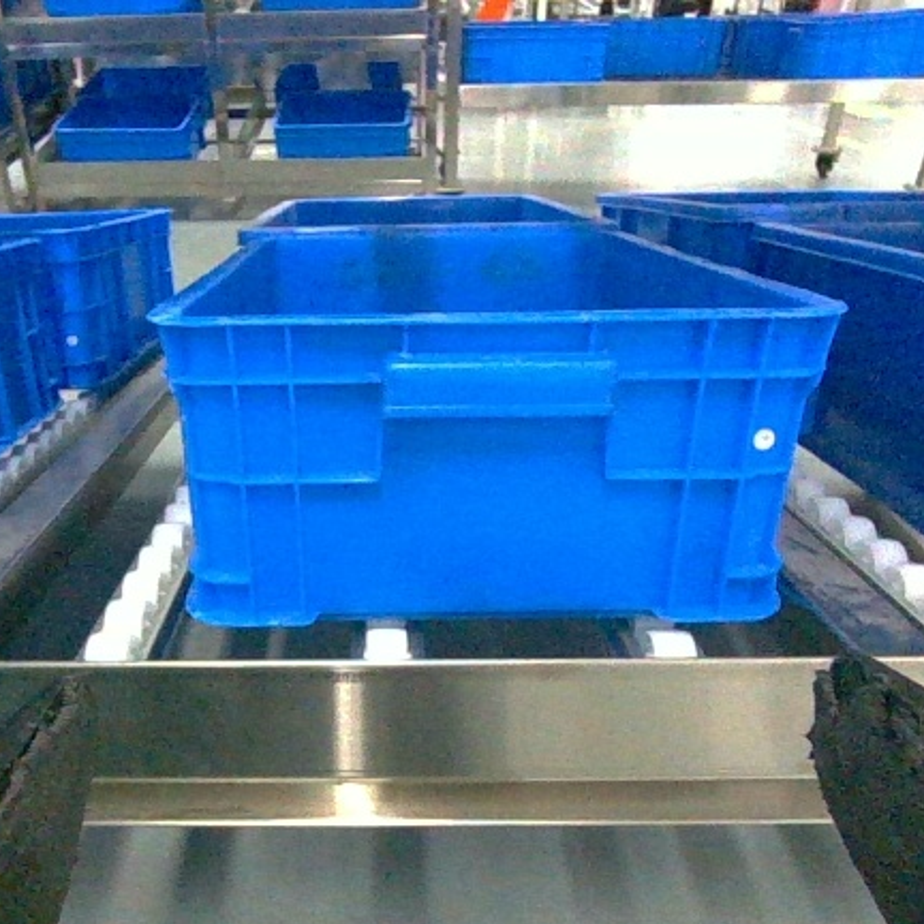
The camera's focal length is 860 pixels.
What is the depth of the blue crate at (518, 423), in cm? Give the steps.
Physical span: about 29.0 cm
Opposite edges: (184, 428), (798, 420)
Span in pixels = sqrt((798 - 184)^2 + (428 - 420)^2) = 614 px
Distance from the camera = focal length * physical span / span in pixels = 860 * 29.0 / 614 = 40.6 cm
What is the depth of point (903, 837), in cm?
7.7
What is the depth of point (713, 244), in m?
0.838
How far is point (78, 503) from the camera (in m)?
0.606
